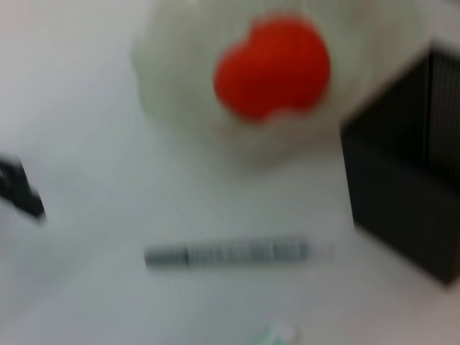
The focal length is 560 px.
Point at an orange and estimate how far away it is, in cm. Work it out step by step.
Location: (273, 66)
Edge pixels: (214, 81), (328, 55)
Size in pixels = sqrt((328 - 214)^2 + (81 - 55)^2) = 117 px
Real size: about 8.5 cm
Depth = focal length * real size / size in pixels = 560 * 8.5 / 117 = 40.7 cm
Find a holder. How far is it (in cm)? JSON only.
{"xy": [409, 202], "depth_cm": 28.9}
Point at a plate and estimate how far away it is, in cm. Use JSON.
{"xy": [176, 74], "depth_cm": 47.3}
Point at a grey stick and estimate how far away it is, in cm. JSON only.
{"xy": [228, 253], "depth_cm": 40.0}
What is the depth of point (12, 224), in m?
0.489
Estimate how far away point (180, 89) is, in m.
0.466
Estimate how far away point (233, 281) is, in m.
0.388
